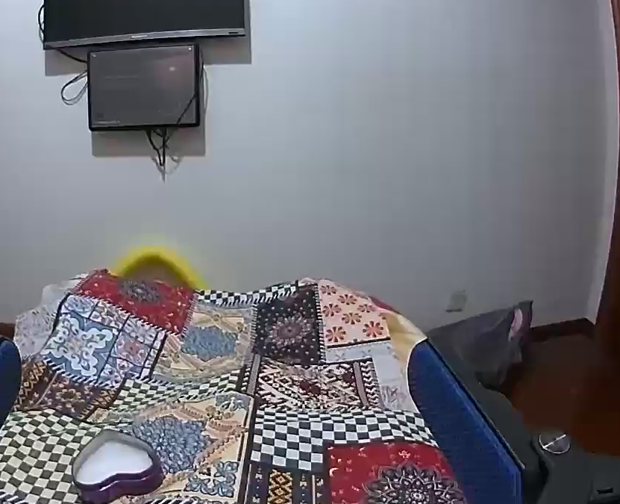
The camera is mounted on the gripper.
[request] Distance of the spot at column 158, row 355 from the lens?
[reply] Approximately 0.81m.
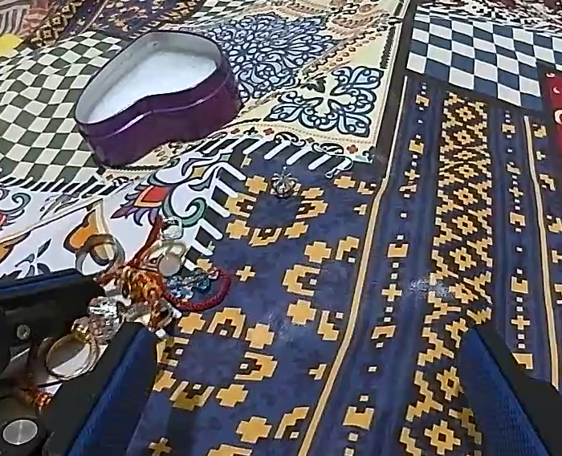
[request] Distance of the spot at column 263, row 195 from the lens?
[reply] Approximately 0.21m.
